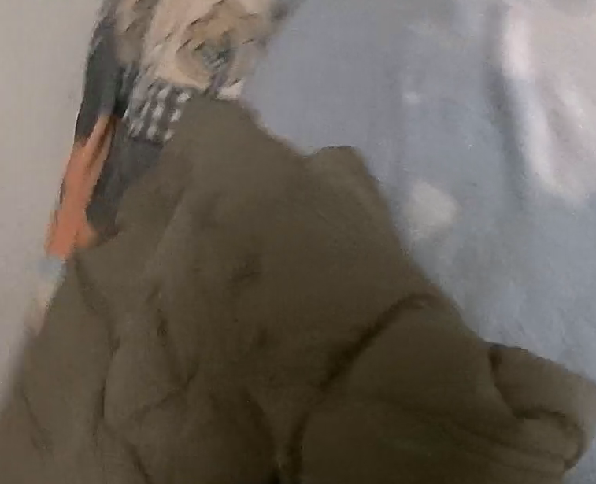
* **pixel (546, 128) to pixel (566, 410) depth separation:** 6.8 centimeters.
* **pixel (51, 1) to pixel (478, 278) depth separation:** 61.4 centimeters.
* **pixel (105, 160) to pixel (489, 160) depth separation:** 37.0 centimeters.
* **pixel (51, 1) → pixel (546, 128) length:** 95.6 centimeters.
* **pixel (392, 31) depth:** 28.0 centimeters.
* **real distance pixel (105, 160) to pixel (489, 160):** 48.1 centimeters.
